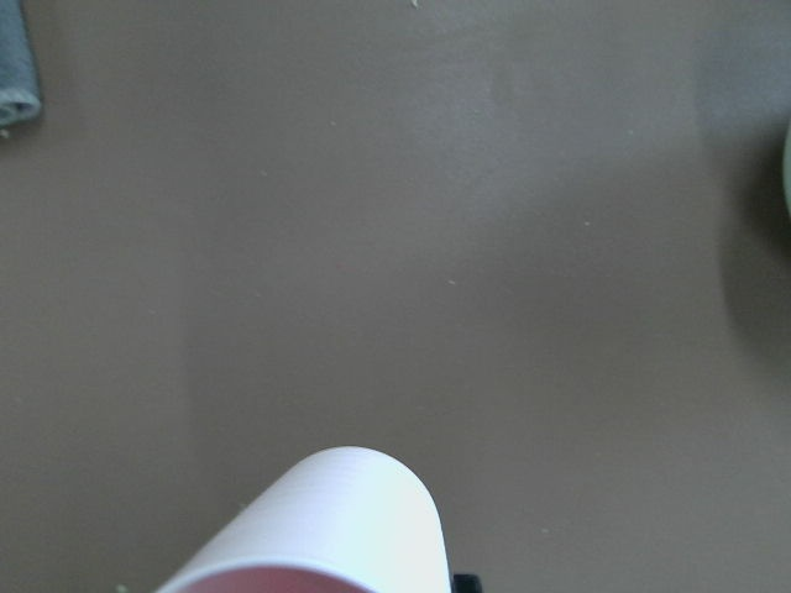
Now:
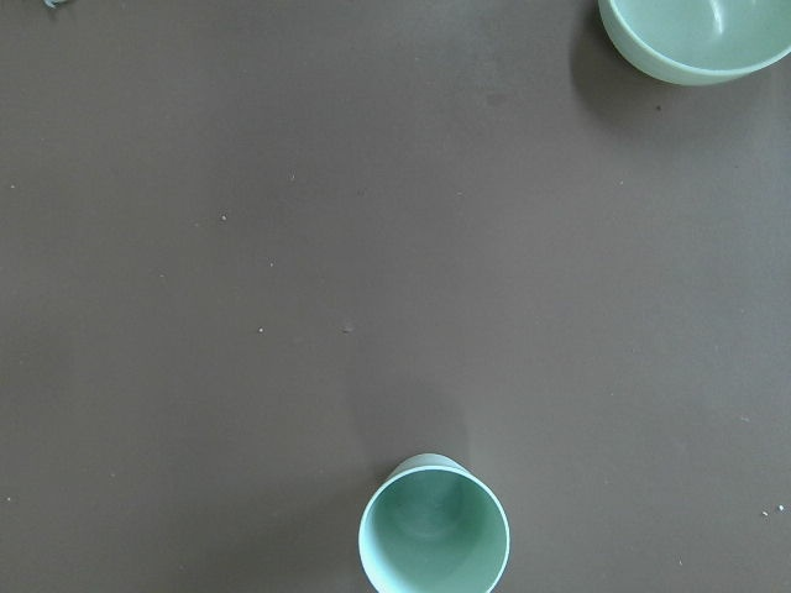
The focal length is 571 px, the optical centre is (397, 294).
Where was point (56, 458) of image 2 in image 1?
out of view
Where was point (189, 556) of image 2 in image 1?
out of view
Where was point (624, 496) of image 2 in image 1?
out of view
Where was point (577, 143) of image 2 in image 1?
[748, 432]
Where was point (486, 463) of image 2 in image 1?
out of view
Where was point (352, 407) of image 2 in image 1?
out of view
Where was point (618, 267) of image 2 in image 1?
out of view
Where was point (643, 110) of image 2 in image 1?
out of view
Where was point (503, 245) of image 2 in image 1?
out of view
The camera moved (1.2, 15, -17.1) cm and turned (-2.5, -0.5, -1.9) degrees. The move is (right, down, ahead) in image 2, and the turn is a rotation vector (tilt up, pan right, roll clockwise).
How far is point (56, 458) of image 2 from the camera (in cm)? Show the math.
In image 1: out of view, so can't triangulate
Depth by eye: about 38.4 cm
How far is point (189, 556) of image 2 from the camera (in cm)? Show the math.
In image 1: out of view, so can't triangulate
Depth by eye: about 37.7 cm
